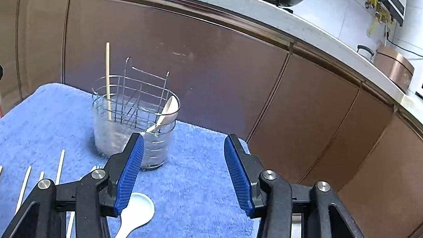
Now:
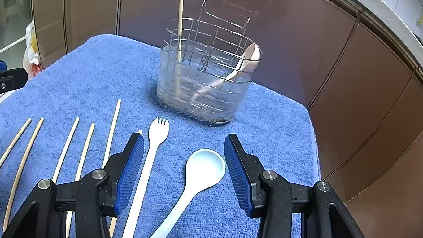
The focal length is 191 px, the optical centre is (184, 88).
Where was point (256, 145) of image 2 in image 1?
[189, 184]
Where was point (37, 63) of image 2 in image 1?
out of view
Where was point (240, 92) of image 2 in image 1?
[163, 141]
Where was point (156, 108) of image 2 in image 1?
[95, 157]
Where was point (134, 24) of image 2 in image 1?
[77, 74]
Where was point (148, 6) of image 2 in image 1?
[88, 57]
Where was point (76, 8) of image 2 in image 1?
[27, 55]
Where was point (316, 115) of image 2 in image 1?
[255, 146]
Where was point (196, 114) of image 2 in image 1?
hidden
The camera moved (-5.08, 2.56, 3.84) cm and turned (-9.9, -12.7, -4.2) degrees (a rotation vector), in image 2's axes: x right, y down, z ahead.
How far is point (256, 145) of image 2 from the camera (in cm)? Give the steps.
In image 1: (189, 184)
Lens distortion: too large to triangulate
Depth by eye ≈ 29.1 cm
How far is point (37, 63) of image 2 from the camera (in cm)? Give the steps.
In image 1: out of view, so can't triangulate
Depth by eye ≈ 74.8 cm
